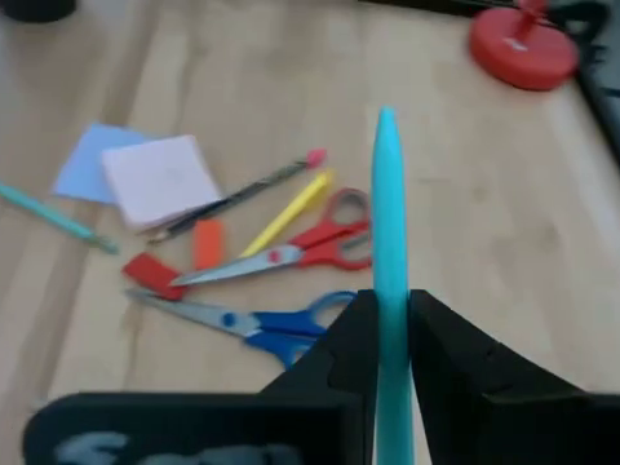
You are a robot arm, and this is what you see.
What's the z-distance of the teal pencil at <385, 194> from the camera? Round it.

10 cm.

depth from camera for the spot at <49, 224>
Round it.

35 cm.

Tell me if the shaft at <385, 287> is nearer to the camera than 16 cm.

Yep.

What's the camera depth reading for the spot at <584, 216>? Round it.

41 cm.

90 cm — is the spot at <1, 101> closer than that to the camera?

Yep.

